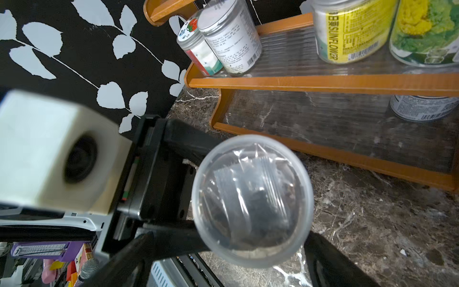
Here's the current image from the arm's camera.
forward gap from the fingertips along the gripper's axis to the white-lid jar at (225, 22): 9.2 in
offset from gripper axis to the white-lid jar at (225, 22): Left 0.2 in, up 5.4 in
